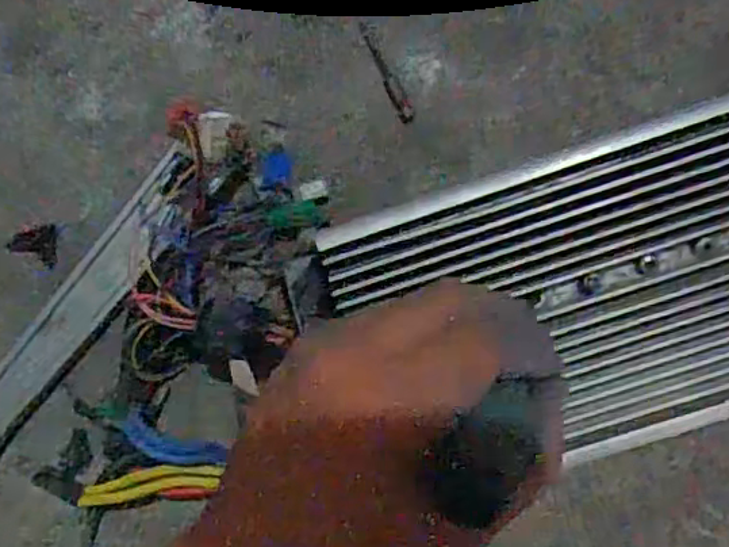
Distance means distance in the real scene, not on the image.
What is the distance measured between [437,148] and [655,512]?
0.236 metres

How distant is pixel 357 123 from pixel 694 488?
0.899 feet

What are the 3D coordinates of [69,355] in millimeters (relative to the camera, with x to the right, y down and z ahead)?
(-171, 47, 438)

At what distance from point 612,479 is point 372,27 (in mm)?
283

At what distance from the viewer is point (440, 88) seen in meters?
0.417

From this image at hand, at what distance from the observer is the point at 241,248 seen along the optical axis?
1.337ft

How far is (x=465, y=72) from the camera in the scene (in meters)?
0.415

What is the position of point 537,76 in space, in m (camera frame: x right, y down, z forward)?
(0.093, -0.106, 0.407)

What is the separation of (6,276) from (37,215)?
4.1 cm

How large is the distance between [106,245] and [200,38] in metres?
0.130

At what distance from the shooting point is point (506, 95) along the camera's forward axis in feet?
1.353

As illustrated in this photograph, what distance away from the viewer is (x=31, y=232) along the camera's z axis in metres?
0.438

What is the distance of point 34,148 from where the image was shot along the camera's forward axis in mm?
441

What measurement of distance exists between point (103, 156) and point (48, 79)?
5.6 centimetres

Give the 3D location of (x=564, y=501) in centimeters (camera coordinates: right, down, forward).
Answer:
(11.0, 12.6, 41.6)

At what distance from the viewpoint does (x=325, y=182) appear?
0.417 metres

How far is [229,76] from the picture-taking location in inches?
16.91

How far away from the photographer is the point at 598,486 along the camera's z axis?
41.9cm
